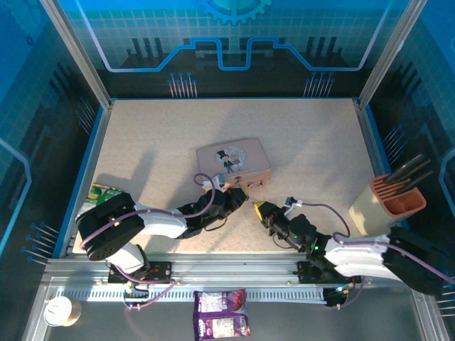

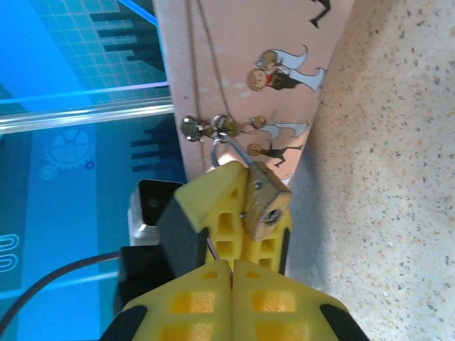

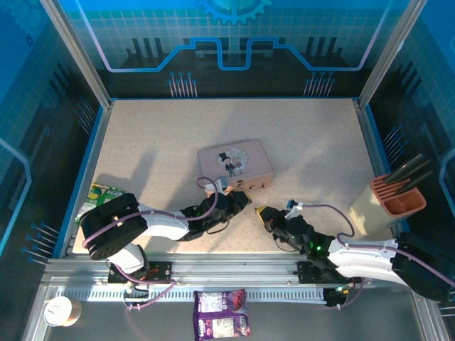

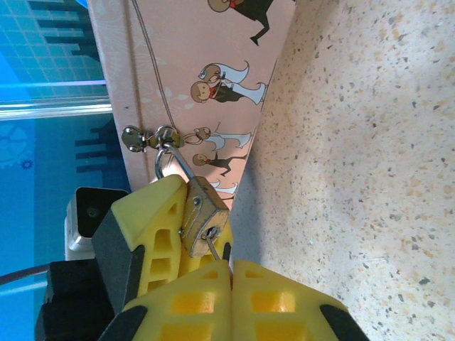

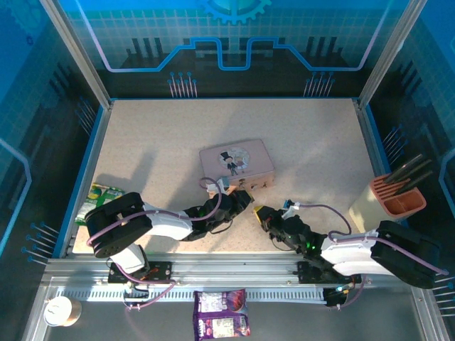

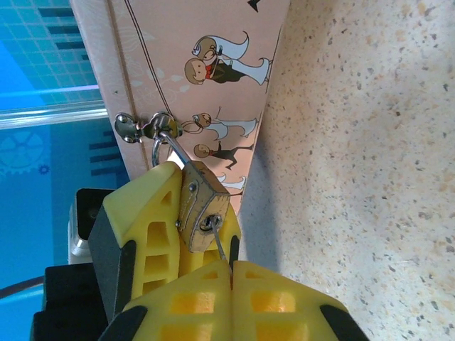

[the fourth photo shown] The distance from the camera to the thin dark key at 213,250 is 13.5 cm.
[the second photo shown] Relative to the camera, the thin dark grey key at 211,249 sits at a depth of 12.6 cm.
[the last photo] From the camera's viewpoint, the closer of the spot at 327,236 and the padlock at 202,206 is the padlock at 202,206.
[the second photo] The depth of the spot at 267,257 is 14.7 cm.
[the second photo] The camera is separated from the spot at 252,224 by 13.1 cm.
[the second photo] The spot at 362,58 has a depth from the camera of 18.2 cm.
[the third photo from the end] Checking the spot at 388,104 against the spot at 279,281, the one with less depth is the spot at 279,281.
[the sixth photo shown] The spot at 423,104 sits 10.7 cm from the camera.
